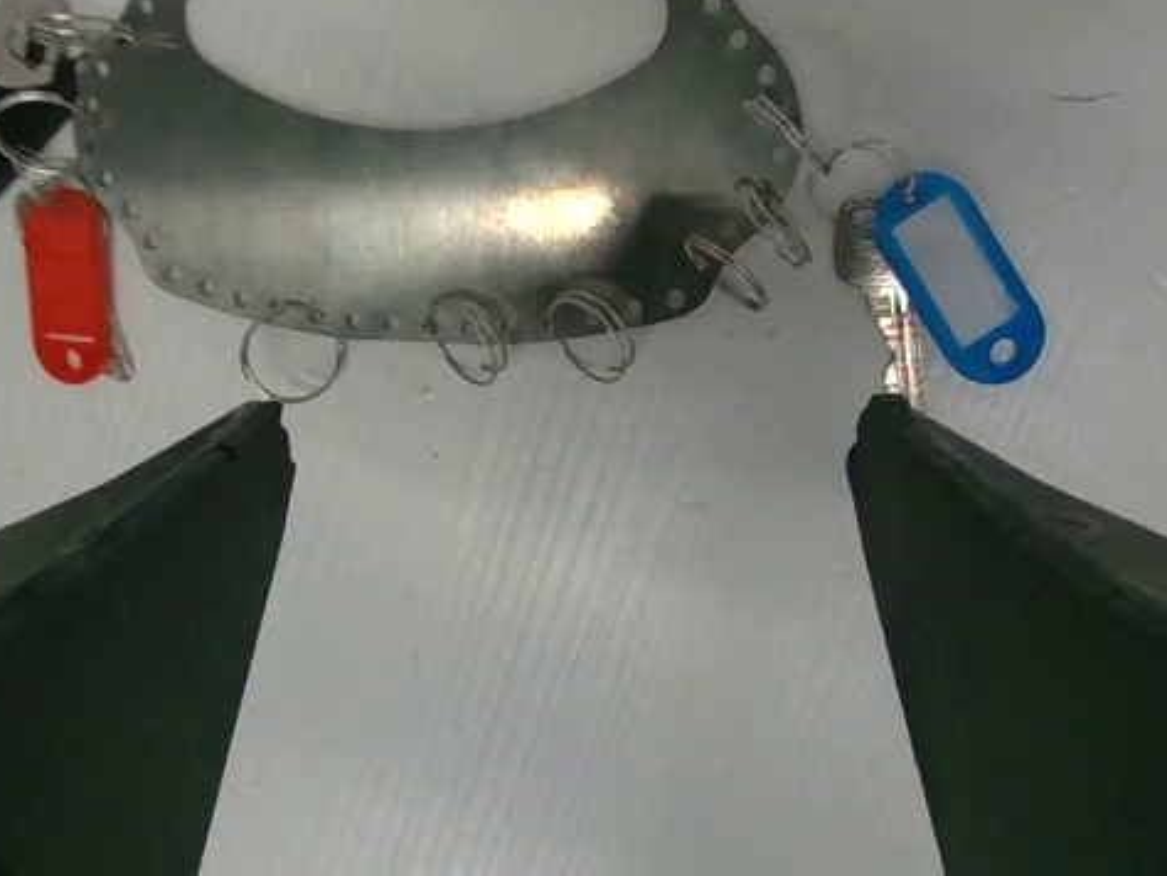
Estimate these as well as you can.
(1) Would you be wrong to say the red key at <57, 217> is in neither the centre nor the left of the picture?
Solution: yes
(2) Of left or right, which half of the picture contains the red key at <57, 217>?
Solution: left
(3) Would the perforated plate at <281, 205> overhang the gripper more than the red key at <57, 217> does?
Solution: yes
